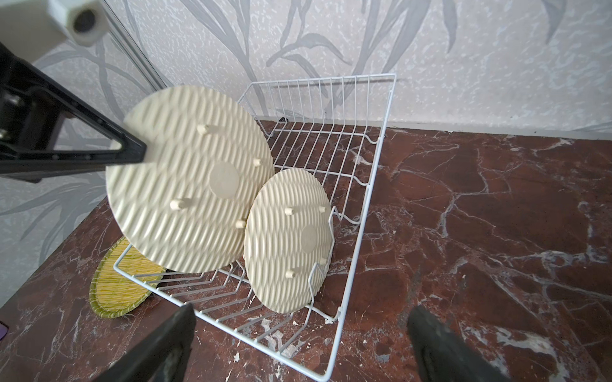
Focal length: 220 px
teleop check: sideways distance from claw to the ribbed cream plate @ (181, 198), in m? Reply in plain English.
Relative to the jaws, the side-to-side position of the ribbed cream plate @ (181, 198) is 0.106 meters left.

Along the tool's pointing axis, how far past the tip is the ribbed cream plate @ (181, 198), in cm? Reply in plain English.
The along-axis distance from the fingertips to the ribbed cream plate @ (181, 198) works out to 10.6 centimeters.

